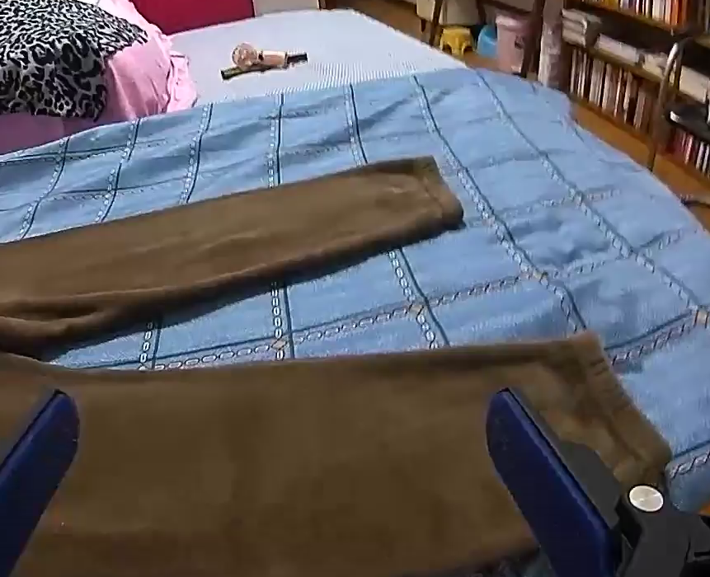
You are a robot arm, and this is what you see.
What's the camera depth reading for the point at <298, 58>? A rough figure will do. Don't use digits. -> one hundred seventy-three centimetres
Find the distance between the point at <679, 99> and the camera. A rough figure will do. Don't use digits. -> one hundred seventy-two centimetres
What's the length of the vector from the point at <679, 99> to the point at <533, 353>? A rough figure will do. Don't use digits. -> two hundred centimetres
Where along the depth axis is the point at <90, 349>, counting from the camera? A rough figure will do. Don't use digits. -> forty-five centimetres
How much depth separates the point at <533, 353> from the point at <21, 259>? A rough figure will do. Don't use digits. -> sixteen centimetres
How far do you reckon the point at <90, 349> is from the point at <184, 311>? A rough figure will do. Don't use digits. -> ten centimetres
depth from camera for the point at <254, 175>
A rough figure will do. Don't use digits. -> seventy-one centimetres
